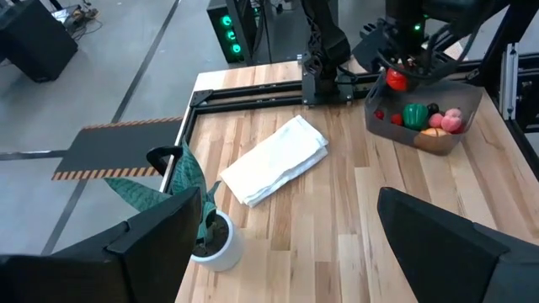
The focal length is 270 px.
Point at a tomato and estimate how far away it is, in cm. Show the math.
Pixel: (396, 79)
Opposite edges: (387, 75), (407, 87)
Apparent span = sqrt((407 - 387)^2 + (87 - 75)^2) = 23 px
True span ≈ 4.2 cm
Depth = focal length * true span / apparent span = 270 * 4.2 / 23 = 49.3 cm
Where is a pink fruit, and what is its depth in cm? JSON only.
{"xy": [451, 122], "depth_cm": 53.3}
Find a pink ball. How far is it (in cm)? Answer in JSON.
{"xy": [434, 121], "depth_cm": 55.5}
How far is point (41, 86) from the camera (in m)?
3.009
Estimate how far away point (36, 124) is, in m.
2.584
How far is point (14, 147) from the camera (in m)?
2.437
